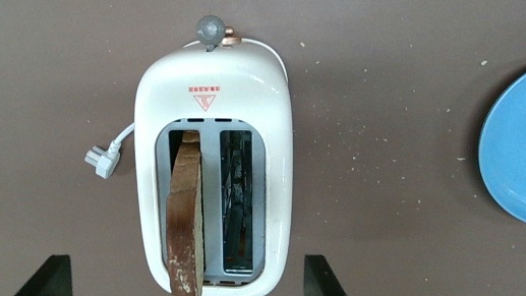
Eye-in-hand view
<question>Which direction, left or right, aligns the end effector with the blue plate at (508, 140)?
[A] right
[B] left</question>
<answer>[A]</answer>
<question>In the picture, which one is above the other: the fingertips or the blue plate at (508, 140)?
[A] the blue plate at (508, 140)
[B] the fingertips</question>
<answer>[A]</answer>
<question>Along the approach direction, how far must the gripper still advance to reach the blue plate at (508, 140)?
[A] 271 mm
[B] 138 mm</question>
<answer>[A]</answer>
